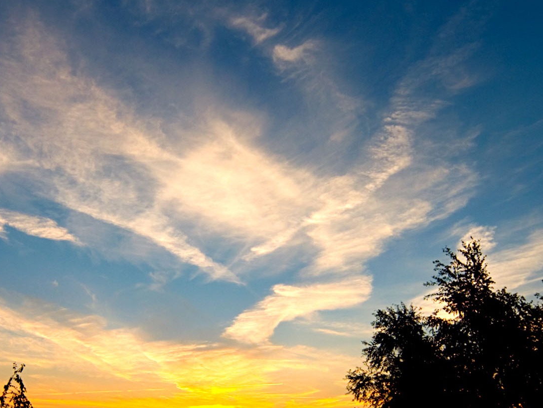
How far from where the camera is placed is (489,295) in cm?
3050

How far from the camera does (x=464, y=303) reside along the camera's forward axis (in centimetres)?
3085

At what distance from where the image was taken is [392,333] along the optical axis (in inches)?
1405

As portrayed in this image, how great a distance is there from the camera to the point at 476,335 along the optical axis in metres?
29.7

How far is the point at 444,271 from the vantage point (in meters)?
32.6

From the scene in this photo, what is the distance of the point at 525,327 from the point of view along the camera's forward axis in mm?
29690

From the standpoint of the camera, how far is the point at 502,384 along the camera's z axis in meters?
28.3

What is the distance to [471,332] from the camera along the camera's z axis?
29.9 metres

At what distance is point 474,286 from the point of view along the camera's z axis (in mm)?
31359
